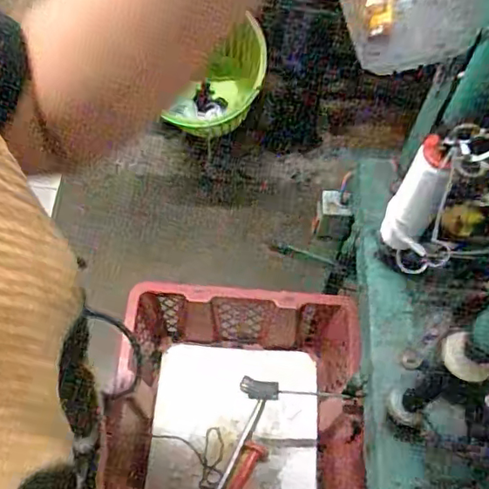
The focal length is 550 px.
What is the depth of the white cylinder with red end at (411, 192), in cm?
57.0
